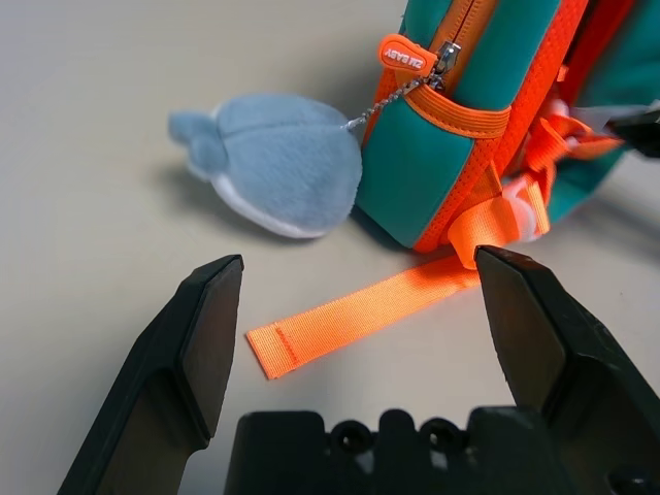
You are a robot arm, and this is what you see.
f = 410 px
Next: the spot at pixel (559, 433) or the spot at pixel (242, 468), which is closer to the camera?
spot at pixel (242, 468)
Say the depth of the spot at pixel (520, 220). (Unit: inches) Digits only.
8.4
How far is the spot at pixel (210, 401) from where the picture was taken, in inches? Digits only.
3.6
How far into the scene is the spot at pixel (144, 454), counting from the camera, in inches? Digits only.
2.8
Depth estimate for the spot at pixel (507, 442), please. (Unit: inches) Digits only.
2.4
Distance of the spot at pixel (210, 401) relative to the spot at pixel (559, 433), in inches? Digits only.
2.9
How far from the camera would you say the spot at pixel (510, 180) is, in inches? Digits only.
8.8
